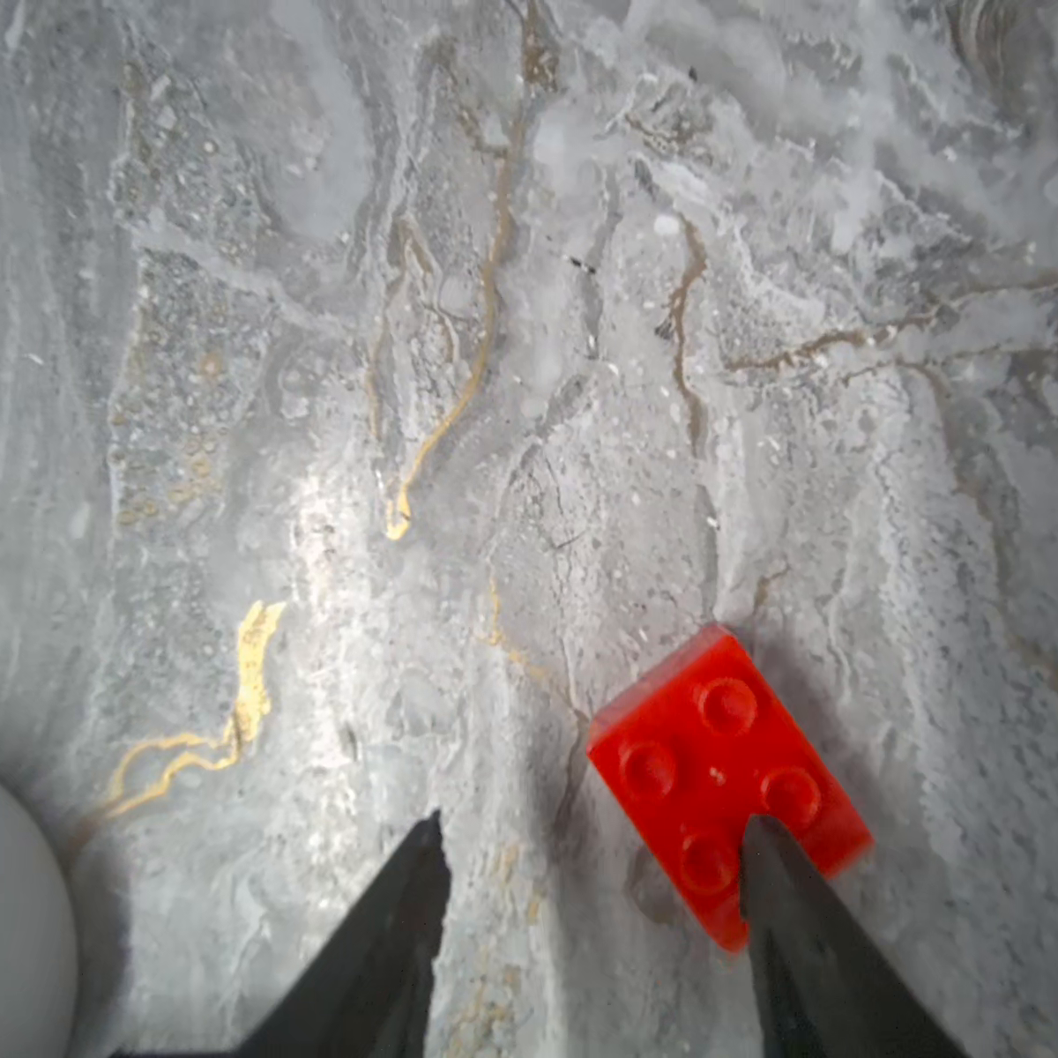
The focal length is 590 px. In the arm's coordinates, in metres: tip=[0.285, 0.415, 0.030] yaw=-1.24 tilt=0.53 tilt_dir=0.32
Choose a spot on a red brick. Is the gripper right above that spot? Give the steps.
Red brick: at (723, 778)
Going straight down, the gripper lands at: (603, 801)
Gap right in the picture ≈ 0.020 m
Gap up in the picture ≈ 0.010 m
Picture right, in the arm's axes = (cos(yaw), sin(yaw)) = (cos(-1.24), sin(-1.24)) = (0.325, -0.946)
Picture up, in the arm's axes = (-sin(yaw), cos(yaw)) = (0.946, 0.325)
Move = gap right · picture right + gap up · picture up = 0.020 · (0.325, -0.946) + 0.010 · (0.946, 0.325) = (0.016, -0.016) m
New position = tip + move = (0.285, 0.415) + (0.016, -0.016) = (0.301, 0.399) m
Distance to move = √(0.016² + (-0.016)²) = 0.023 m
Lined up (within 0.02 m)? 0.023 ≥ 0.02, so no
